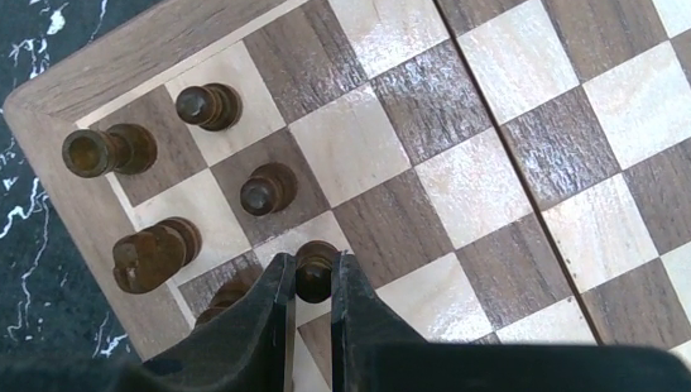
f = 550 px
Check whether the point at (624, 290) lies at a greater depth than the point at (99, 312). No
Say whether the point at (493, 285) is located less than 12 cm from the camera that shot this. No
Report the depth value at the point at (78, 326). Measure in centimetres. 21.7
